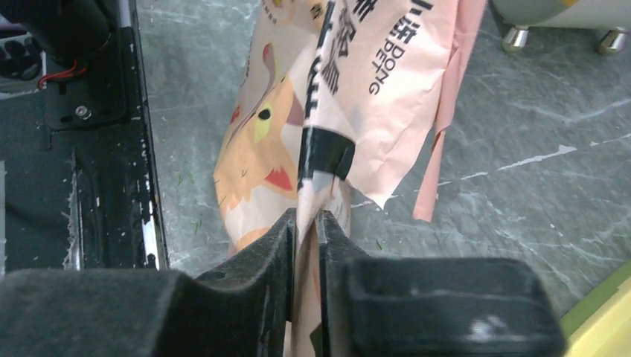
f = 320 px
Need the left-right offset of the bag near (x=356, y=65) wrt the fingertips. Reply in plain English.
Centering the tool tip on the bag calls for a sideways translation of 0.025 m right.
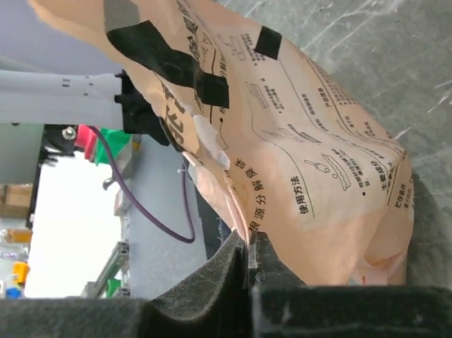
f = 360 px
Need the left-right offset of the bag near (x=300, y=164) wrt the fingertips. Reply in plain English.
Centering the tool tip on the bag calls for a sideways translation of 0.024 m right.
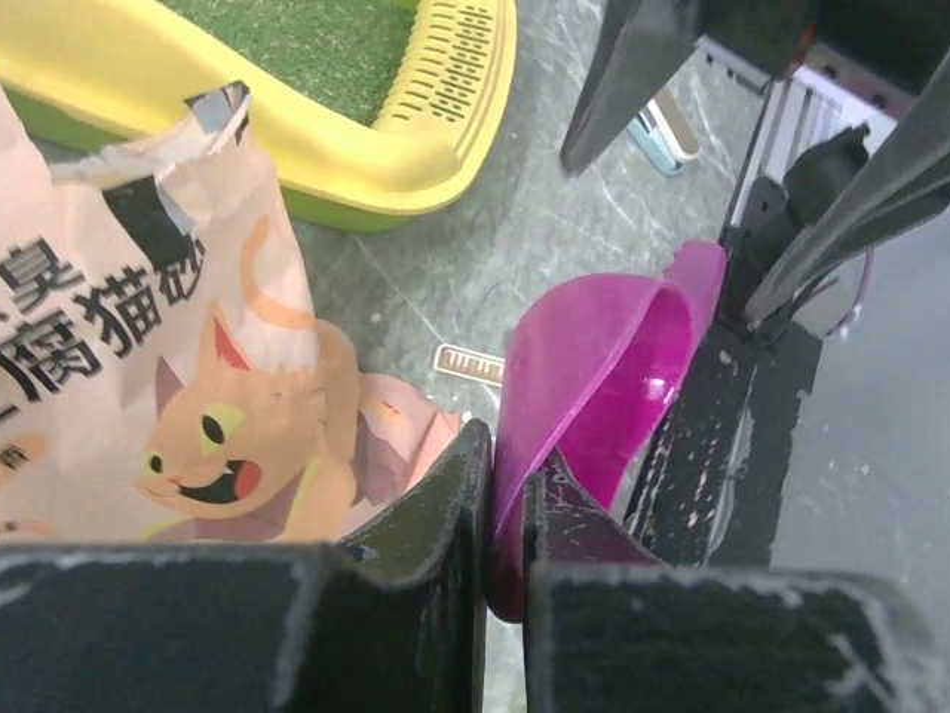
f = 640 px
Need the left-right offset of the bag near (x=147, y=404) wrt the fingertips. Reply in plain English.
Centering the tool tip on the bag calls for a sideways translation of 0.146 m left.
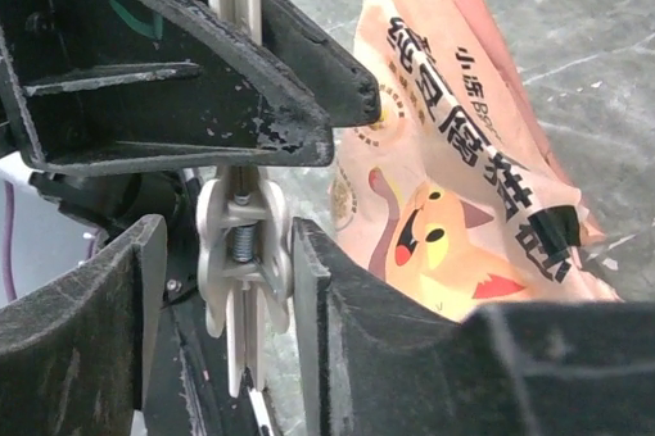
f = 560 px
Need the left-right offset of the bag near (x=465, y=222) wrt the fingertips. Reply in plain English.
Centering the tool tip on the bag calls for a sideways translation of 0.112 m right.
